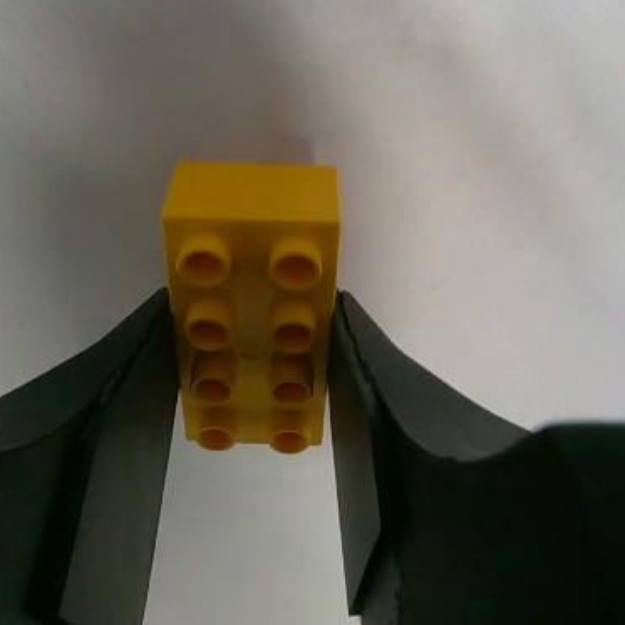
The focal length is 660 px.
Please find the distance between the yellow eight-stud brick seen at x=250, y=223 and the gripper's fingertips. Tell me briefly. 4.0 centimeters from the fingertips.
